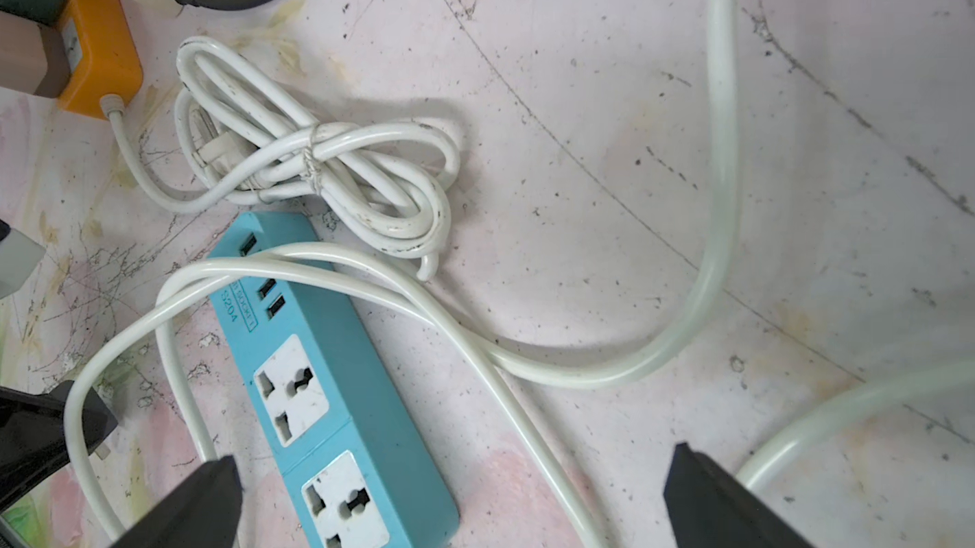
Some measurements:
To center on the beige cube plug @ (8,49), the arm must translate left.
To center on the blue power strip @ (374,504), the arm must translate left.
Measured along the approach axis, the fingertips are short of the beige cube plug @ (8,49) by 22.3 cm.
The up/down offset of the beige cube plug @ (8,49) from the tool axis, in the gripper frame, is 5.0 cm up.
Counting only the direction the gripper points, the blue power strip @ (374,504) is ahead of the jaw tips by 4.8 cm.
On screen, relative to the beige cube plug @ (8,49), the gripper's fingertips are lower.
